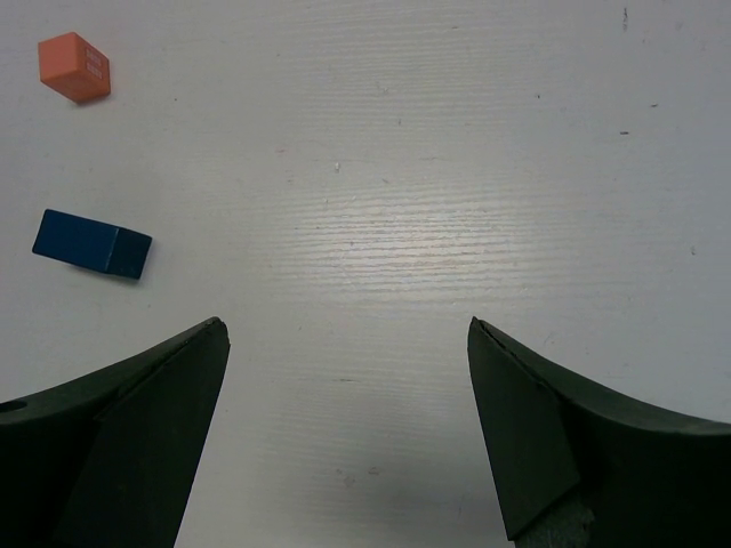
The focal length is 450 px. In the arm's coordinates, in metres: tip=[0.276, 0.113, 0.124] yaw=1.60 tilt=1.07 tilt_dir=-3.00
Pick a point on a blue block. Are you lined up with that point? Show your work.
Blue block: pixel (91, 244)
Spot straight below the gripper: (395, 341)
Error right in the picture: about -0.181 m
Error up in the picture: about 0.058 m
Picture right, in the arm's axes = (cos(yaw), sin(yaw)) = (cos(1.60), sin(1.60)) = (-0.029, 1.000)
Picture up, in the arm's axes = (-sin(yaw), cos(yaw)) = (-1.000, -0.029)
Move = error right * picture right + error up * picture up = -0.181 * (-0.029, 1.000) + 0.058 * (-1.000, -0.029) = (-0.053, -0.183) m
New position = tip + move = (0.276, 0.113) + (-0.053, -0.183) = (0.223, -0.070) m
Distance to move = sqrt((-0.053)^2 + (-0.183)^2) = 0.191 m
Lined up (within 0.02 m)? 0.191 >= 0.02, so no
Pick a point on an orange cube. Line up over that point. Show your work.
Orange cube: pixel (74, 66)
Spot straight below the gripper: (395, 341)
Error right in the picture: about -0.205 m
Error up in the picture: about 0.178 m
Picture right, in the arm's axes = (cos(yaw), sin(yaw)) = (cos(1.60), sin(1.60)) = (-0.029, 1.000)
Picture up, in the arm's axes = (-sin(yaw), cos(yaw)) = (-1.000, -0.029)
Move = error right * picture right + error up * picture up = -0.205 * (-0.029, 1.000) + 0.178 * (-1.000, -0.029) = (-0.172, -0.210) m
New position = tip + move = (0.276, 0.113) + (-0.172, -0.210) = (0.104, -0.097) m
Distance to move = sqrt((-0.172)^2 + (-0.210)^2) = 0.271 m
Lined up to begin with (within 0.02 m)? 0.271 >= 0.02, so no
